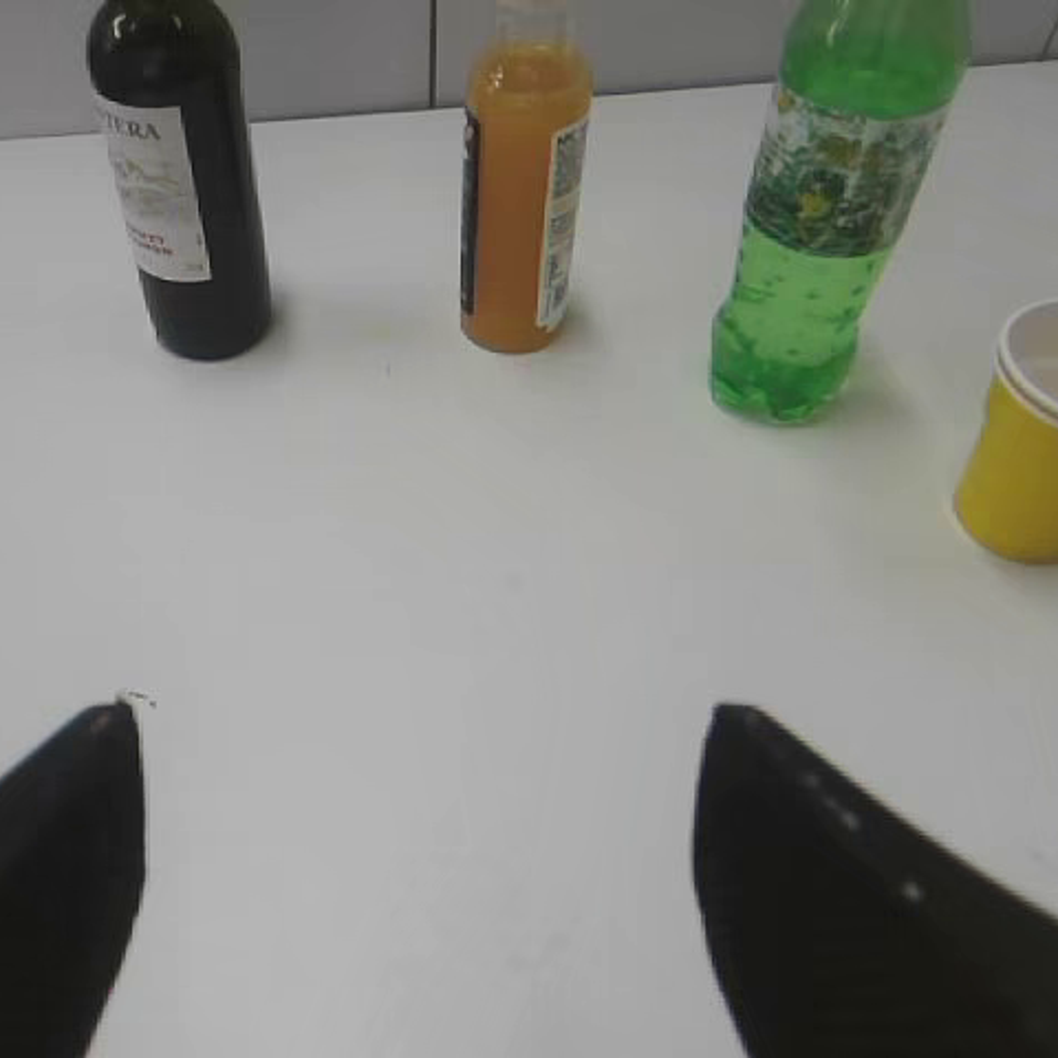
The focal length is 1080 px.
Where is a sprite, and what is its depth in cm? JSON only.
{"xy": [821, 219], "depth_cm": 38.2}
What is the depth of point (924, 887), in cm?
8.2
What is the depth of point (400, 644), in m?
0.40
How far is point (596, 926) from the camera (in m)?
0.33
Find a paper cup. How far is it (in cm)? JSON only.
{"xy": [1030, 455], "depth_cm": 38.0}
